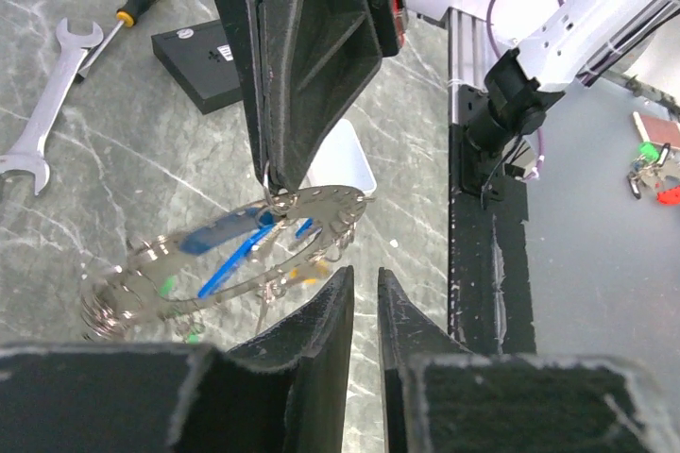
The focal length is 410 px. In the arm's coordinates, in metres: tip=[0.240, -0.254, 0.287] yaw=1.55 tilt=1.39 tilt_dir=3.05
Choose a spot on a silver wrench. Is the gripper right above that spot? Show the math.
Silver wrench: at (35, 113)
Where the gripper would land: (273, 376)
Offset right in the image ≈ -0.257 m
Offset up in the image ≈ 0.223 m
Image right, in the arm's axes = (cos(yaw), sin(yaw)) = (cos(1.55), sin(1.55)) = (0.021, 1.000)
Image up, in the arm's axes = (-sin(yaw), cos(yaw)) = (-1.000, 0.021)
Move = offset right × image right + offset up × image up = -0.257 × (0.021, 1.000) + 0.223 × (-1.000, 0.021) = (-0.228, -0.252) m
New position = tip + move = (0.240, -0.254) + (-0.228, -0.252) = (0.012, -0.506) m
Distance to move = √((-0.228)² + (-0.252)²) = 0.340 m
Lined up (within 0.02 m)? 0.340 ≥ 0.02, so no
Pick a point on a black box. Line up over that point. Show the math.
Black box: at (195, 66)
Where the gripper would land: (273, 376)
Offset right in the image ≈ -0.132 m
Offset up in the image ≈ 0.318 m
Image right, in the arm's axes = (cos(yaw), sin(yaw)) = (cos(1.55), sin(1.55)) = (0.021, 1.000)
Image up, in the arm's axes = (-sin(yaw), cos(yaw)) = (-1.000, 0.021)
Move = offset right × image right + offset up × image up = -0.132 × (0.021, 1.000) + 0.318 × (-1.000, 0.021) = (-0.321, -0.125) m
New position = tip + move = (0.240, -0.254) + (-0.321, -0.125) = (-0.081, -0.379) m
Distance to move = √((-0.321)² + (-0.125)²) = 0.344 m
Lined up before moving (within 0.02 m)? 0.344 ≥ 0.02, so no
